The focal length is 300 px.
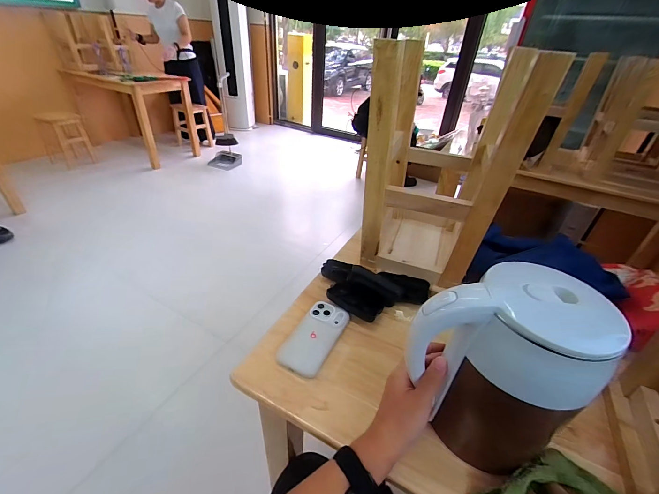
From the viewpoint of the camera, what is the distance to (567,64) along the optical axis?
1.265ft

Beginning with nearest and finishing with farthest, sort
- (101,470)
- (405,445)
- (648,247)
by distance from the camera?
1. (405,445)
2. (101,470)
3. (648,247)

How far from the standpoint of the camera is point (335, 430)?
1.382 feet

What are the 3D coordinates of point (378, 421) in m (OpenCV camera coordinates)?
(0.061, 0.217, 0.378)

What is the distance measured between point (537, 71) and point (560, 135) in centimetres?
109.4

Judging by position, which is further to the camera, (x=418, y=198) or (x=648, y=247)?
(x=648, y=247)

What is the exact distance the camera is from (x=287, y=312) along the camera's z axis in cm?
59.3

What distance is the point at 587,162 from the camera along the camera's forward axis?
1.30 metres

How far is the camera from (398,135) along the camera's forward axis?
74.5 centimetres

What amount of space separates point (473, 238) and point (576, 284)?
21.1 centimetres

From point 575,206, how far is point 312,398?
7.254 ft

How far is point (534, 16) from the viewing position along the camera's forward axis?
6.866 feet

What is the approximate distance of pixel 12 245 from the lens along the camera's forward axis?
1.91 meters

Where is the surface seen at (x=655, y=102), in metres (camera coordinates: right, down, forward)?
(1.647, -0.727, 1.541)

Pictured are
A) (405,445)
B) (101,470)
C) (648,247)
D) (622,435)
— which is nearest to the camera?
(405,445)

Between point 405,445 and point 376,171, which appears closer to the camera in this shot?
point 405,445

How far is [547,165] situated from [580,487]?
4.146ft

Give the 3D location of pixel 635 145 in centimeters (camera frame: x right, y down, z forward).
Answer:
(158.2, -52.0, 157.3)

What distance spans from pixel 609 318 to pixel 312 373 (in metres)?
0.38

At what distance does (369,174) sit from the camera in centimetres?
56.9

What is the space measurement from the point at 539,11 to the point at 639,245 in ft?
5.47

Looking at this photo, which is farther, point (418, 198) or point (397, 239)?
point (397, 239)

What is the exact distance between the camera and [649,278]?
586 millimetres
